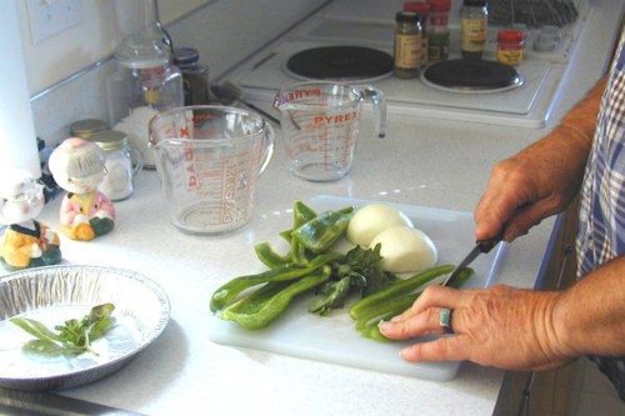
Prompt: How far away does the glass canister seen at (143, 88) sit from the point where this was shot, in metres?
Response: Looks like 1.88 metres.

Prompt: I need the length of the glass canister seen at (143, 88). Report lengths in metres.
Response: around 0.19 metres

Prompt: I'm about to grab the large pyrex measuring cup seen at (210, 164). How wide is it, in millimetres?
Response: Best guess: 155 millimetres.

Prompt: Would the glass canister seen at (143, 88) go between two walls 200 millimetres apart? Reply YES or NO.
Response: YES

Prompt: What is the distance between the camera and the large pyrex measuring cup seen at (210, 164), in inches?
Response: The camera is 66 inches from the large pyrex measuring cup seen at (210, 164).

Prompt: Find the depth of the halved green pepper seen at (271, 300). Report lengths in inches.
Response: It's roughly 58 inches from the lens.

